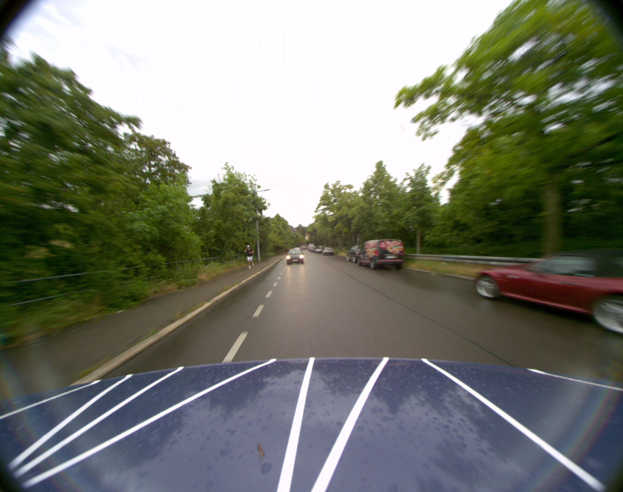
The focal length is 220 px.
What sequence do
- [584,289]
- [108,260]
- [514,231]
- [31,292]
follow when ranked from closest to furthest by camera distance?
[584,289] → [31,292] → [108,260] → [514,231]

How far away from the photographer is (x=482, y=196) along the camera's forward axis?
854cm

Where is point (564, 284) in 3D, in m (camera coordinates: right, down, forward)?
(4.61, 0.66, 4.01)

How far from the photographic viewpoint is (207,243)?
13.6 m

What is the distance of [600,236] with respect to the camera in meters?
8.61

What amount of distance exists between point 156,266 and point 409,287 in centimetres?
1341

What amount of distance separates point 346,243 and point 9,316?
187 ft

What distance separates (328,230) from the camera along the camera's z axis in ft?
148

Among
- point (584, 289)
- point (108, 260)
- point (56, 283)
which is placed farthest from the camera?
point (108, 260)

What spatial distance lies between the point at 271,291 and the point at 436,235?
14545 millimetres

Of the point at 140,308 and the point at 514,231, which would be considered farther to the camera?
the point at 514,231

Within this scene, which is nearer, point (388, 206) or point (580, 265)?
point (580, 265)

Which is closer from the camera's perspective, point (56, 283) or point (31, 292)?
point (31, 292)

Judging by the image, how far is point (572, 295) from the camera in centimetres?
380

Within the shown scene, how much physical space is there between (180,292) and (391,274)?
33.5 feet

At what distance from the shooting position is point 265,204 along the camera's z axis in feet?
89.0

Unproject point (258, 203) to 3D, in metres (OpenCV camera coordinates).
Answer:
(-5.68, -4.72, 23.09)

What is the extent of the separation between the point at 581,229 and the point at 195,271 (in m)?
17.5

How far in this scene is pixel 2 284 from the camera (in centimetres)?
377

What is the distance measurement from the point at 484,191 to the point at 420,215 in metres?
4.66

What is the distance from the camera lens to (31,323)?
4655 mm

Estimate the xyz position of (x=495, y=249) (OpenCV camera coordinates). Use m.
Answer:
(10.47, 0.05, 12.50)

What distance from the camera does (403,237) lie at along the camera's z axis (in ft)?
76.4
